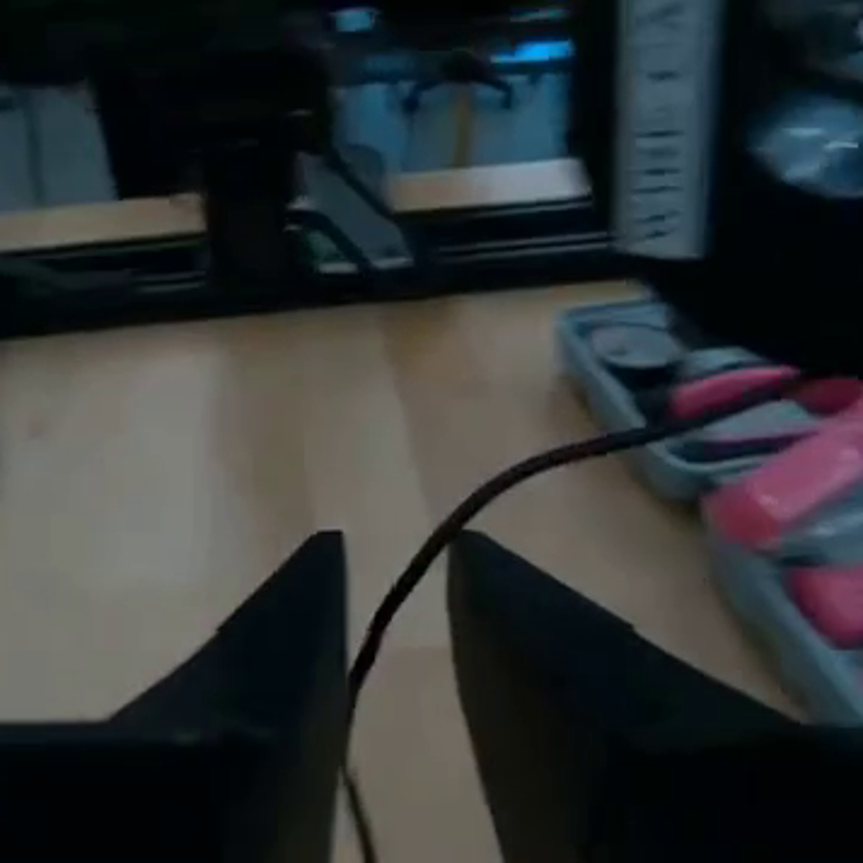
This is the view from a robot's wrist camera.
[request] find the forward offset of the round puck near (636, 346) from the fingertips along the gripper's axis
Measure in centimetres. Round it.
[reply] Around 24 cm
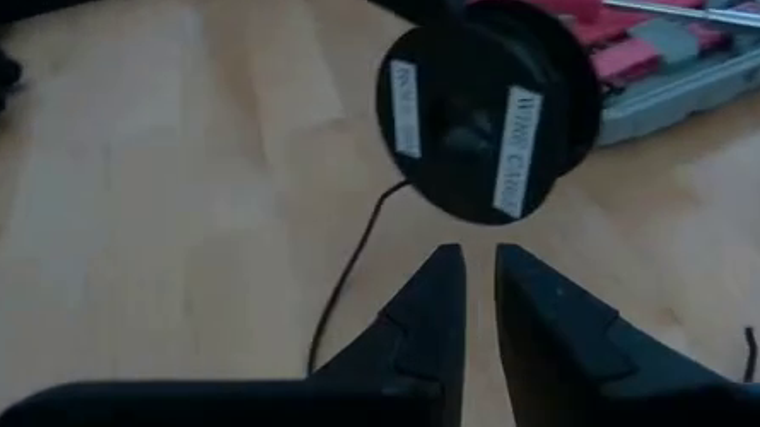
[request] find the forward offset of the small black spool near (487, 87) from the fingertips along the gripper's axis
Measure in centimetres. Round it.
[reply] Around 6 cm
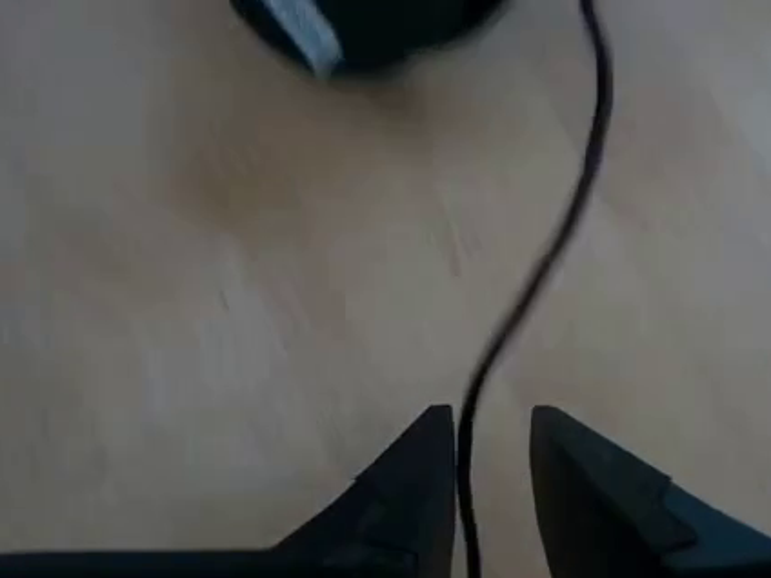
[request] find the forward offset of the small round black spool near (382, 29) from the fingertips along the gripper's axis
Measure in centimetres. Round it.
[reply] Around 6 cm
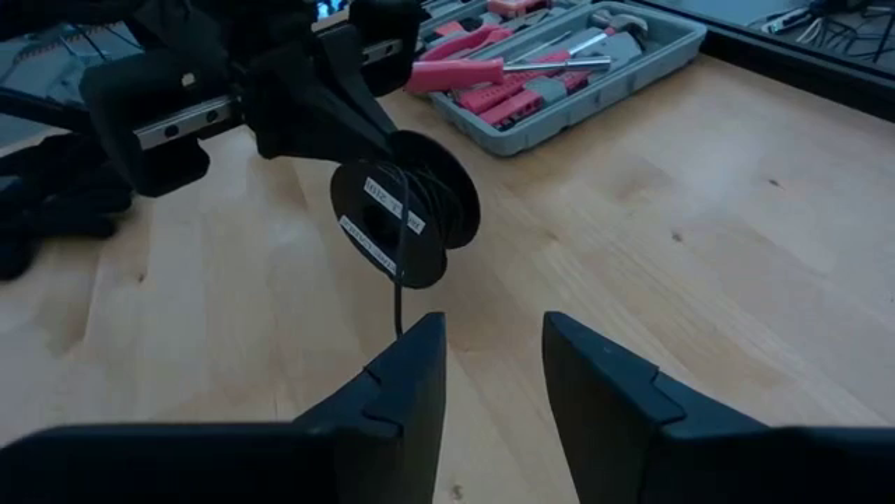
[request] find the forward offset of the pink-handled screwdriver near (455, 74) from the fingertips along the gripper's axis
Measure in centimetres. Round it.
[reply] Around 30 cm
